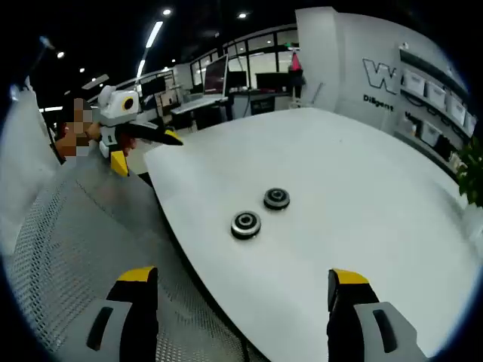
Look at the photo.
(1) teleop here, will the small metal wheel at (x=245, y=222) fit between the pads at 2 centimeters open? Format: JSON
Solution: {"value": false}
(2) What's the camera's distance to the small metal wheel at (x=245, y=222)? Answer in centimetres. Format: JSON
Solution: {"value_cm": 22.0}
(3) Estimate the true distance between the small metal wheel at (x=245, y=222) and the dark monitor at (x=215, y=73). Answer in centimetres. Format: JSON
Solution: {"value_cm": 85.0}
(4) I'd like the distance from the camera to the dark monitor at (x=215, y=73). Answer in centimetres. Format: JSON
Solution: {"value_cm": 68.6}
